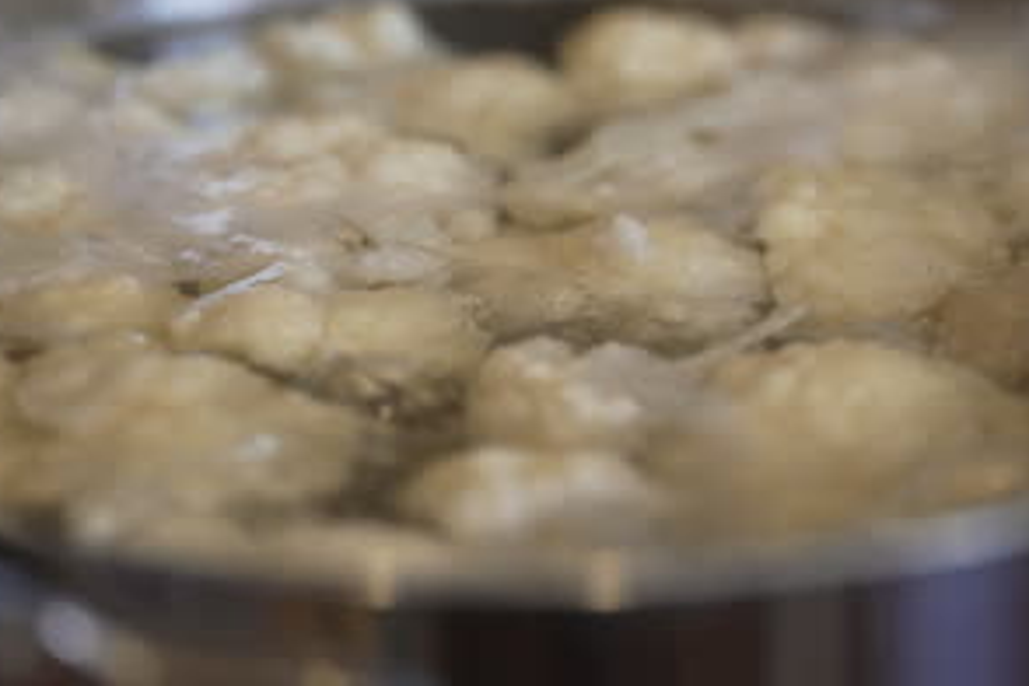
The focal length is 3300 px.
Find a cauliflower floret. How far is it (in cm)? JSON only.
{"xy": [845, 439], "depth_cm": 46.1}
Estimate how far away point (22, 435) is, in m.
0.47
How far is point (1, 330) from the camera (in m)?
0.51
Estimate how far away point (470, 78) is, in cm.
58.2
